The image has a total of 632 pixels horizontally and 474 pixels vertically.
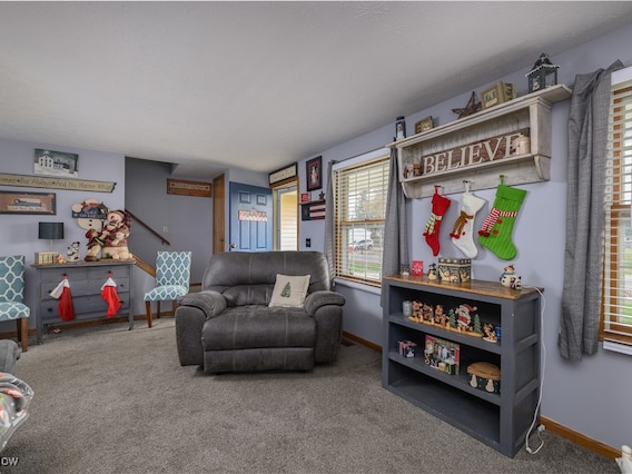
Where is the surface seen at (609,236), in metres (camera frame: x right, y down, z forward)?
(1.61, 0.00, 1.63)

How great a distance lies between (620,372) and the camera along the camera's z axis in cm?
157

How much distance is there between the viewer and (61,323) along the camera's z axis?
138 inches

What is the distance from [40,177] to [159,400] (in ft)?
10.7

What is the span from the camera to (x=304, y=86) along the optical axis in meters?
2.15

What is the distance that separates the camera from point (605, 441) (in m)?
1.60

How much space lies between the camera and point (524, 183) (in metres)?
1.93

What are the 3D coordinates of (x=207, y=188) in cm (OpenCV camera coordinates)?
(-206, -91, 551)

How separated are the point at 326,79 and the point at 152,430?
251 centimetres

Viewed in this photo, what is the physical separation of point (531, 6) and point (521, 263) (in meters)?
1.43

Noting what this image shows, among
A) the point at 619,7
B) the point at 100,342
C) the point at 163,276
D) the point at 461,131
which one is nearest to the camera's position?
the point at 619,7

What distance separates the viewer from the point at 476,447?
5.36 feet

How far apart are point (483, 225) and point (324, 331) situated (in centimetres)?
145

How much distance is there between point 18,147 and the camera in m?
3.39

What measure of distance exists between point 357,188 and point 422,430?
2.34m

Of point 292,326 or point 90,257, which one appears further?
point 90,257

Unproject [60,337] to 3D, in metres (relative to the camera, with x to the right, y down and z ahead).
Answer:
(-2.94, 1.16, 3.32)

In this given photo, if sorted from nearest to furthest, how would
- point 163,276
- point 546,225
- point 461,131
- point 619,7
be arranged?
1. point 619,7
2. point 546,225
3. point 461,131
4. point 163,276

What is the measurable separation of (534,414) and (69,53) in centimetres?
359

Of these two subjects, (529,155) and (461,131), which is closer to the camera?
(529,155)

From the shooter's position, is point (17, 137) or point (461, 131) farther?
point (17, 137)

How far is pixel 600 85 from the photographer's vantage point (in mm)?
1575

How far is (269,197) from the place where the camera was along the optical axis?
4.98 meters
